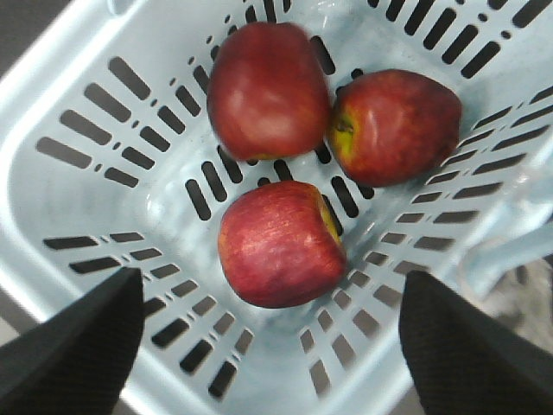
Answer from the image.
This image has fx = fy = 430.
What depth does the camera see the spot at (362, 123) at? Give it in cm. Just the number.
25.8
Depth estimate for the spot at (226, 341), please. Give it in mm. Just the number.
248
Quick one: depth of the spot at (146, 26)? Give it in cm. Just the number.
20.0
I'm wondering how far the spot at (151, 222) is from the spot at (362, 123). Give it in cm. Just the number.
16.4
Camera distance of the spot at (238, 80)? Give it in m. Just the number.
0.236
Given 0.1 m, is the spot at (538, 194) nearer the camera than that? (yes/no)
No.
